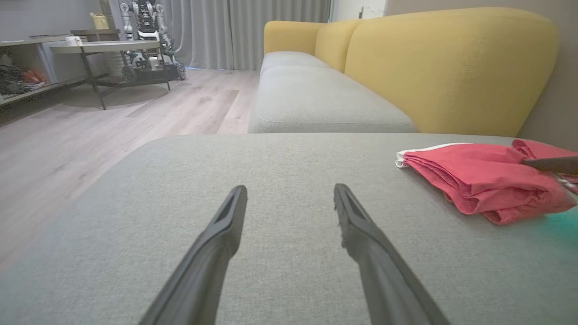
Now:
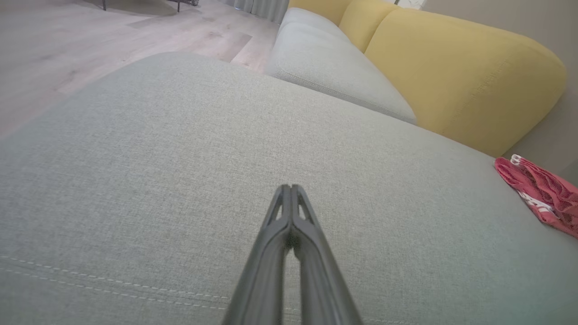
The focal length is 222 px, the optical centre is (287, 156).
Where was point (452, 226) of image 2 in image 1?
[476, 256]
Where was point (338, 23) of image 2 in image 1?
[313, 52]
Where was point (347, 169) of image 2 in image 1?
[333, 223]
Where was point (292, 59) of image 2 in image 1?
[271, 106]
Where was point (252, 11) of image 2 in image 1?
[234, 68]
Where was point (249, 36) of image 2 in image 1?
[236, 90]
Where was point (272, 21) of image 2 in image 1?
[255, 70]
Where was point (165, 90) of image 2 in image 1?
[136, 190]
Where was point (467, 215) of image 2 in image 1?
[492, 233]
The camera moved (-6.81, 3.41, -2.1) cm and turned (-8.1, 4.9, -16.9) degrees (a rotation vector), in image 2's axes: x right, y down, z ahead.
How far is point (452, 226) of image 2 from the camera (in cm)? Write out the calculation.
Match in image 1: (476, 256)
Lens distortion: too large to triangulate
Estimated depth ≈ 28.8 cm
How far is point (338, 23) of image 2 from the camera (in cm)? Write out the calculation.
Match in image 1: (313, 52)
Lens distortion: small
Corrected for the turn = (313, 52) rotated by (8.1, -4.9, 16.9) degrees = (331, 23)
Disparity in x = 331 - 338 = -7 px, too small to triangulate
Estimated depth ≈ 242.3 cm
